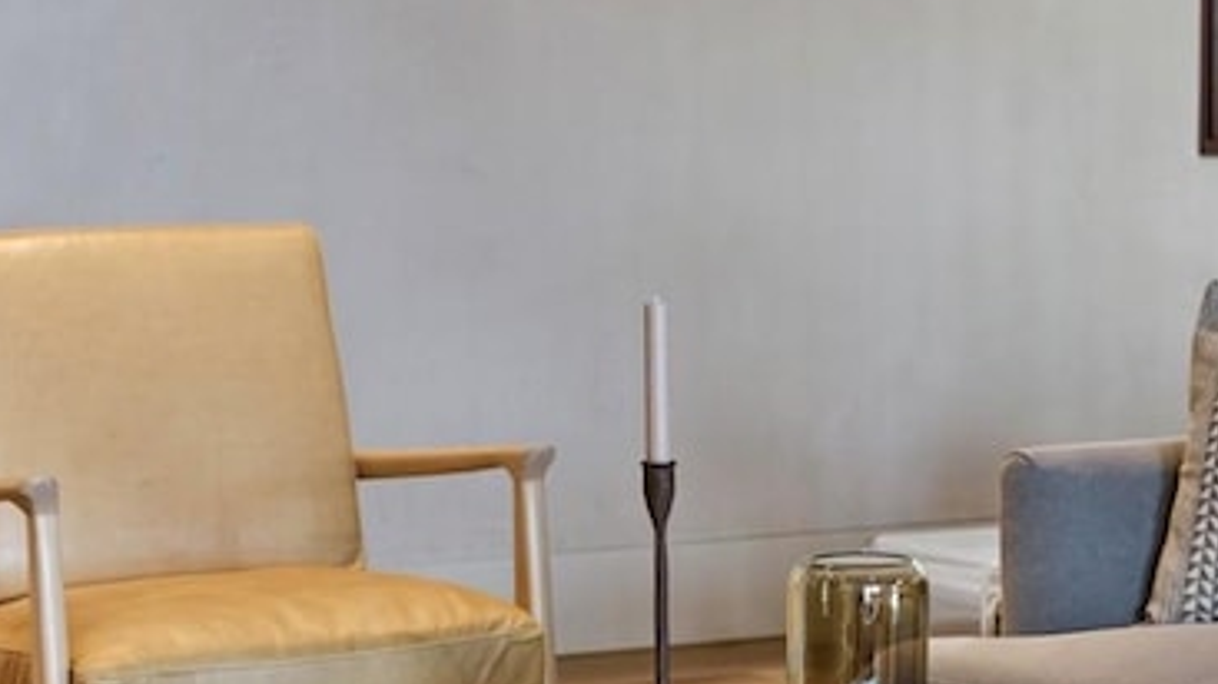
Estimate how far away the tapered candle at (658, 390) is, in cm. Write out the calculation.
Edges: (658, 296), (658, 464)
Actual size ≈ 14.0 cm
Apparent size = 464 - 296 = 168 px
Focal length ≈ 2960 px
Distance from the camera = focal length × actual size / apparent size = 2960 × 14.0 / 168 = 246.7 cm
